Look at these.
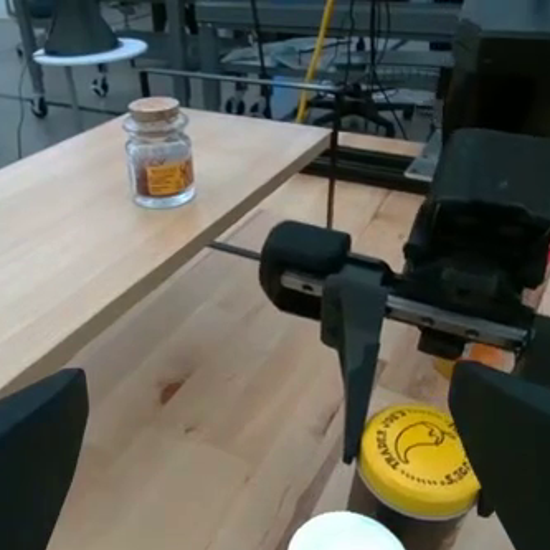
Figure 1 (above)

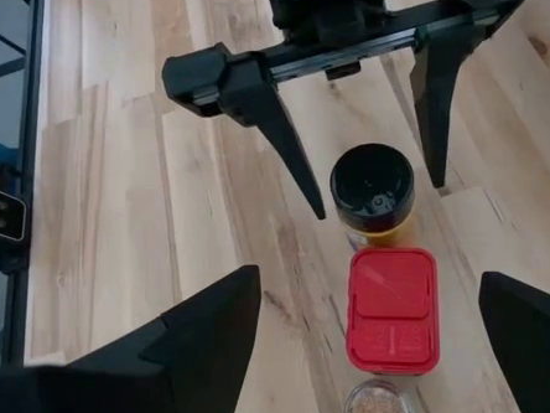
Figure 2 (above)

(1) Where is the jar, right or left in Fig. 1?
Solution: left
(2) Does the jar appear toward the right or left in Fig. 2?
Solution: right
